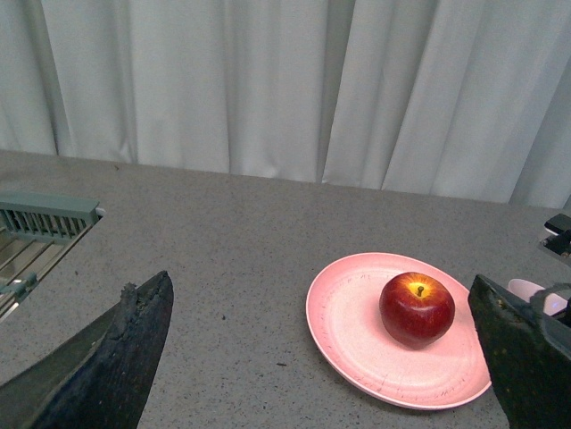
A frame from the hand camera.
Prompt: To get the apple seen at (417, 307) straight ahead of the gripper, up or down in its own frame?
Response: down

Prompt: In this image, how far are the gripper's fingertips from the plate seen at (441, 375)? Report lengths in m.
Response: 0.364 metres

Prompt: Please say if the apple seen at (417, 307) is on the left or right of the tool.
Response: right

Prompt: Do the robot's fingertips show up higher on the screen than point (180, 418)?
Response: yes

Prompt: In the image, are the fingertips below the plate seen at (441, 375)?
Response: no

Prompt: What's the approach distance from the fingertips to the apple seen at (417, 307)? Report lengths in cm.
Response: 20.5 centimetres

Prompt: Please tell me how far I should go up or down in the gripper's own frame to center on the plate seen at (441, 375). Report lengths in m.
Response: 0.276 metres down

